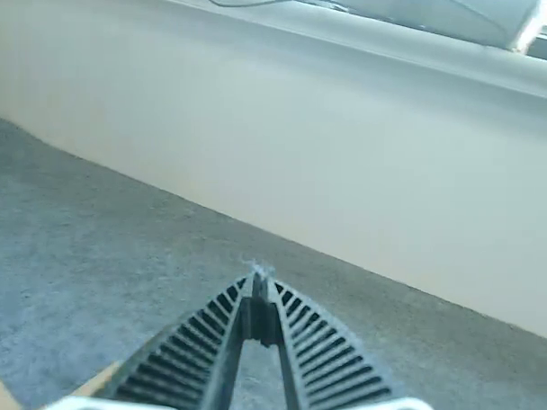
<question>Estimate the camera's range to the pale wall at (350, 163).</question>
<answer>47.5 cm</answer>
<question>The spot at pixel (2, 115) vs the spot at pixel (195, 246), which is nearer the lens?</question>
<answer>the spot at pixel (195, 246)</answer>
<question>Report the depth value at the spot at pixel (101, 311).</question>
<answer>34.0 cm</answer>
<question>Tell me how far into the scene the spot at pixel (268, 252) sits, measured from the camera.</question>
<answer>49.6 cm</answer>
